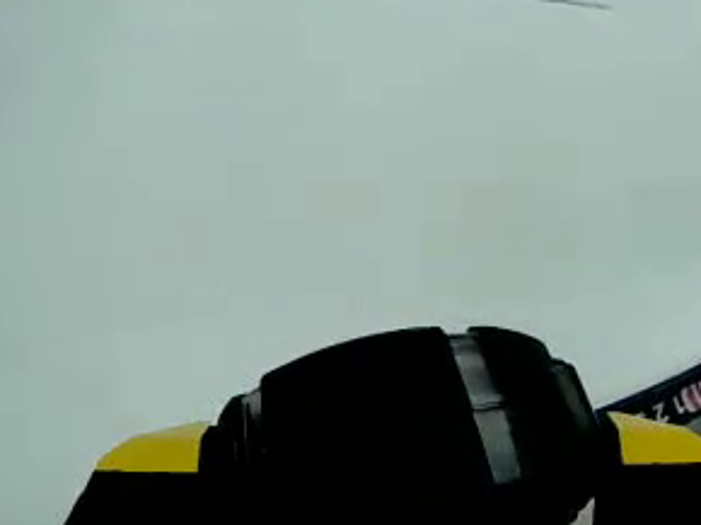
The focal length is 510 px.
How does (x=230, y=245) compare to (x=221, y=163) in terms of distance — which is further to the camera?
(x=221, y=163)

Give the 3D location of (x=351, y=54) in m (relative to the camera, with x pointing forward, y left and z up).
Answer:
(0.325, 0.002, 0.138)

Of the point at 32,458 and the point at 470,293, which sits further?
the point at 470,293

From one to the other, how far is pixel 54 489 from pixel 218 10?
0.35 meters

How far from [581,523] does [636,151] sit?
0.23 meters

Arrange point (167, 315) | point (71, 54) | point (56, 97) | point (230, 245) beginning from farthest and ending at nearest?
1. point (71, 54)
2. point (56, 97)
3. point (230, 245)
4. point (167, 315)

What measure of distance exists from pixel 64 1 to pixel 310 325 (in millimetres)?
398

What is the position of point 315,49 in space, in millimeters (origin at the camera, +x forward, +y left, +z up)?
(327, 27, 142)

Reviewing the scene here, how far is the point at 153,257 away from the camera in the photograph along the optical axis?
20.6cm

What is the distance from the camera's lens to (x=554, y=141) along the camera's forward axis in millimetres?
276

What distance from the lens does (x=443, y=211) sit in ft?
0.77

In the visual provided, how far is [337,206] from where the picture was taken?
23.2 centimetres

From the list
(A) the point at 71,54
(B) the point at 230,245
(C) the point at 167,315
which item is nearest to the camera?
(C) the point at 167,315

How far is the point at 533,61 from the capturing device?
342 mm

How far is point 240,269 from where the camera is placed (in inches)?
8.10

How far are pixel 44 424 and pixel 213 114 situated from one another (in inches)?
7.30

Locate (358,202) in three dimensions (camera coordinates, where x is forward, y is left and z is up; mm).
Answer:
(234, -4, 27)

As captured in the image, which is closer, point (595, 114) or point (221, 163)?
point (221, 163)

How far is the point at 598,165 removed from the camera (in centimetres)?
26.4

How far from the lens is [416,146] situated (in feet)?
0.87

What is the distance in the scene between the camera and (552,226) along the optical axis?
23.1cm

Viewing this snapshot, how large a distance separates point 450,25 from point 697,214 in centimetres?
24.1

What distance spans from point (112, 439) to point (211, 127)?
0.561 ft
